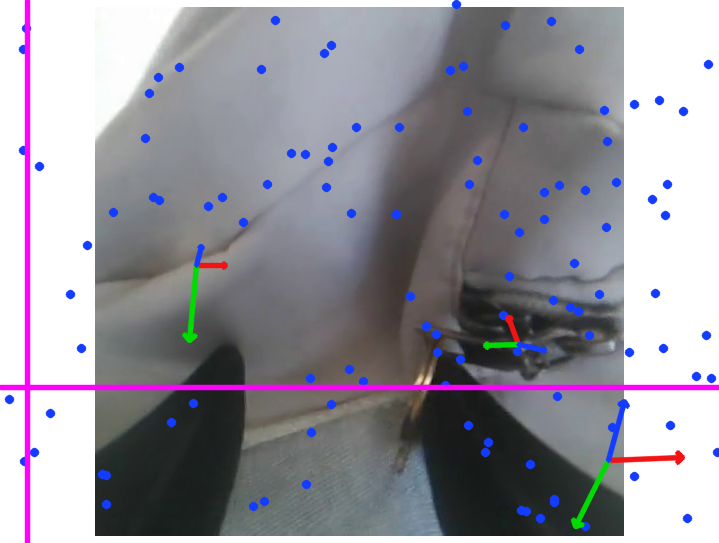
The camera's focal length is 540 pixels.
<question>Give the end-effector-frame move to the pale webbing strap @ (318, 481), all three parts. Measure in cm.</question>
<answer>Left: 0.4 centimeters, down: 1.0 centimeters and back: 1.6 centimeters</answer>
